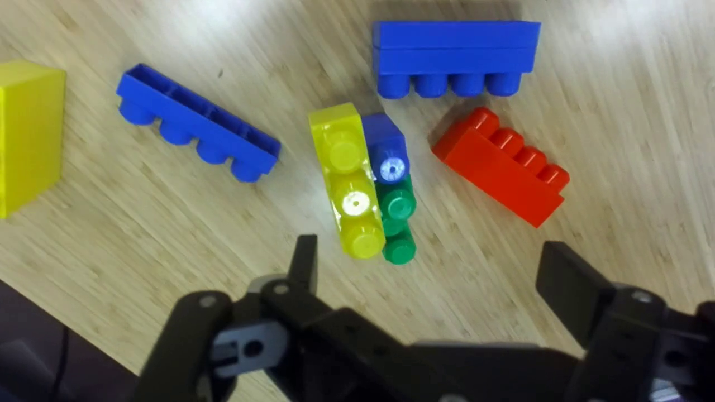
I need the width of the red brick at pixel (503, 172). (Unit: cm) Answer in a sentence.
The width across the red brick at pixel (503, 172) works out to 5.4 centimeters.
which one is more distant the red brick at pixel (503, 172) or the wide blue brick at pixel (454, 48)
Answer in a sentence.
Seen from the camera, of the red brick at pixel (503, 172) and the wide blue brick at pixel (454, 48) the further one is the red brick.
